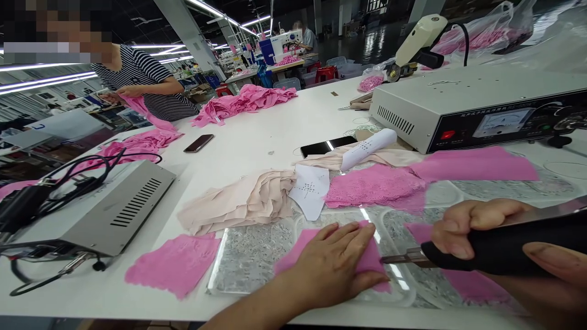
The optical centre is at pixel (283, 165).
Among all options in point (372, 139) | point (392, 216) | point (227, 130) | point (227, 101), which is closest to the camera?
point (392, 216)

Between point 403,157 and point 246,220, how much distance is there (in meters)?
0.40

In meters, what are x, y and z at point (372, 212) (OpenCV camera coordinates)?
(0.166, 0.116, 0.268)

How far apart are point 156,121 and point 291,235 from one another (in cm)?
117.4

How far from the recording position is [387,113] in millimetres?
435

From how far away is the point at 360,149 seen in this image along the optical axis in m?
0.34

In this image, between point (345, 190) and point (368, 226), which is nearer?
point (368, 226)

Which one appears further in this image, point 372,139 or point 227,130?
point 227,130

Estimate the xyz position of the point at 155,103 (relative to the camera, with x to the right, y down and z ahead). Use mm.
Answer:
(-972, -624, 1102)

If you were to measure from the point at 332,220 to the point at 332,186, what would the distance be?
9.0 cm

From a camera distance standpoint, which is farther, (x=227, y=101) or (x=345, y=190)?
(x=227, y=101)

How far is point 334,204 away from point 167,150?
86.2 centimetres

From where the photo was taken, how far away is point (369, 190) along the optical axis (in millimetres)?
292

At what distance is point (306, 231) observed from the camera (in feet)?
0.87

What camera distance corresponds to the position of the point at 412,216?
25.0 centimetres

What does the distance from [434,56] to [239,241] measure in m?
0.94

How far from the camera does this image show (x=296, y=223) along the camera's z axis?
0.28 metres

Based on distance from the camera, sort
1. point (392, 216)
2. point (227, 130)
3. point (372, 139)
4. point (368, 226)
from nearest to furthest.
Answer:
1. point (368, 226)
2. point (392, 216)
3. point (372, 139)
4. point (227, 130)

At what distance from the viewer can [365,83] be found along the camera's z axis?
708mm

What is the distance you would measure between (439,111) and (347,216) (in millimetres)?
332

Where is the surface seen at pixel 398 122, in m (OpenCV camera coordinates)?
(0.323, -0.159, 0.404)

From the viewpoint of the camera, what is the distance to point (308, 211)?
0.29 m

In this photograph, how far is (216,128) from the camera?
0.81 metres
